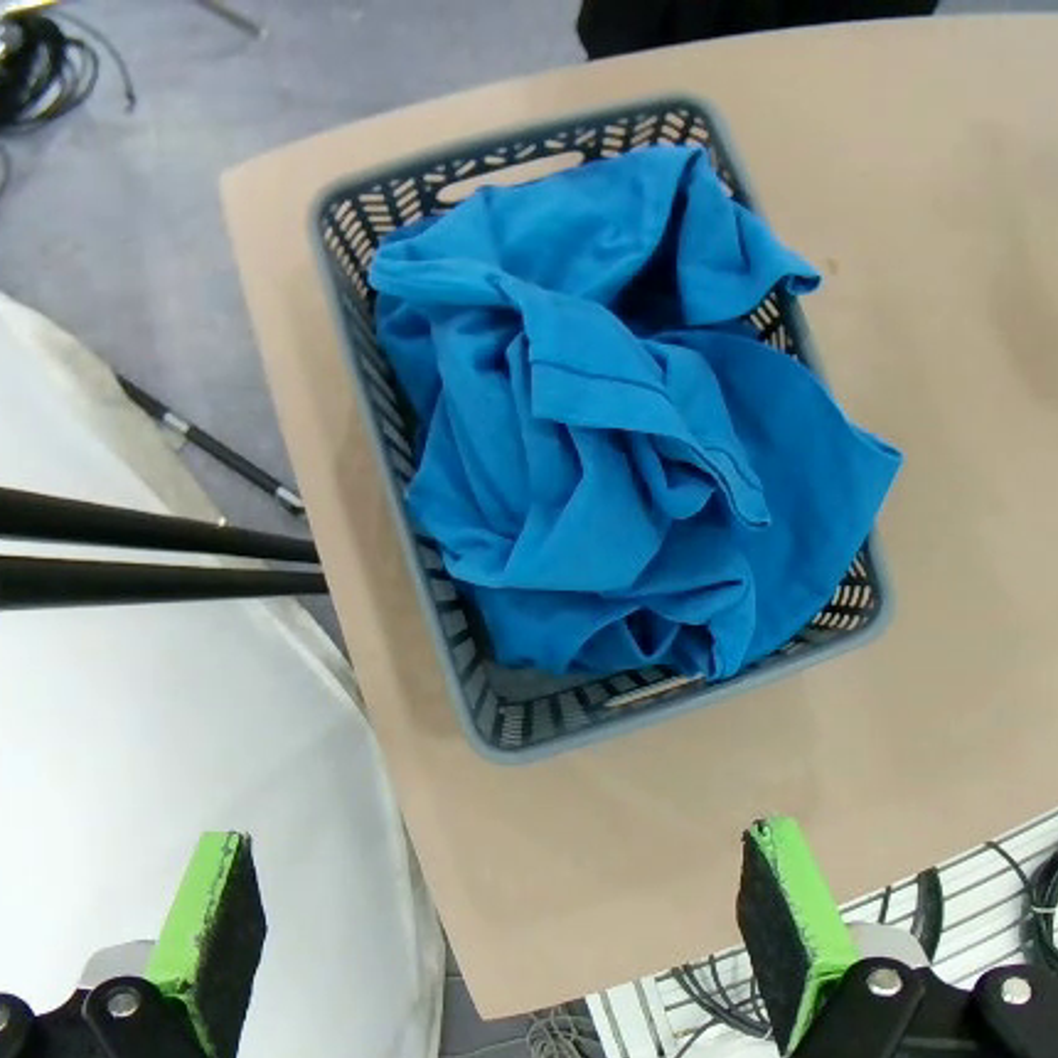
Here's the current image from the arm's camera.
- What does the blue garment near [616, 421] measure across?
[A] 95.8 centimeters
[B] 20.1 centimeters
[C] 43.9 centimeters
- B
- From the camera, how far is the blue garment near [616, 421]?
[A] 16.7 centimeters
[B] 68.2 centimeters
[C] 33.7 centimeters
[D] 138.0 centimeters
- C
